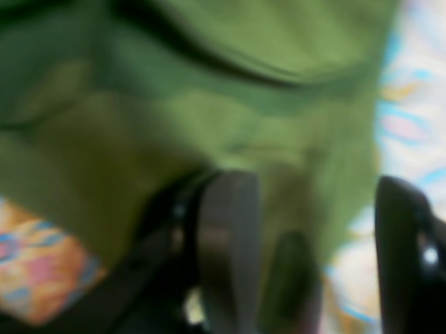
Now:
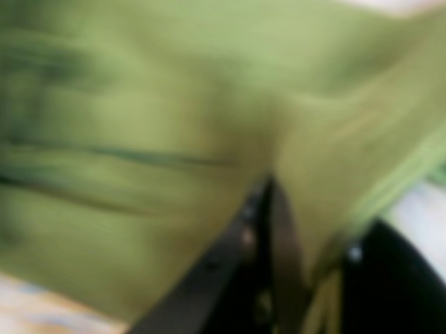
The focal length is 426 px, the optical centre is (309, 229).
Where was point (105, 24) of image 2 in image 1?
out of view
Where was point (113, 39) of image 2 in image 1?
out of view
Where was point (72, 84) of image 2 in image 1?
out of view
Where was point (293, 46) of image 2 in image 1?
out of view
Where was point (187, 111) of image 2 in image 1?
out of view
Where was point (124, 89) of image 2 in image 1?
out of view
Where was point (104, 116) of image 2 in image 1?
out of view
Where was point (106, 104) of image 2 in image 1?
out of view
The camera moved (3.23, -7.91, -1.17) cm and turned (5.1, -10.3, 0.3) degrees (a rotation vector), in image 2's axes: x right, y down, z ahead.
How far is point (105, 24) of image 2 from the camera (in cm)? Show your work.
Match in image 1: out of view, so can't triangulate
Depth ≈ 19.7 cm
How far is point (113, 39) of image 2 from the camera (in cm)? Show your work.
Match in image 1: out of view, so can't triangulate
Depth ≈ 19.7 cm
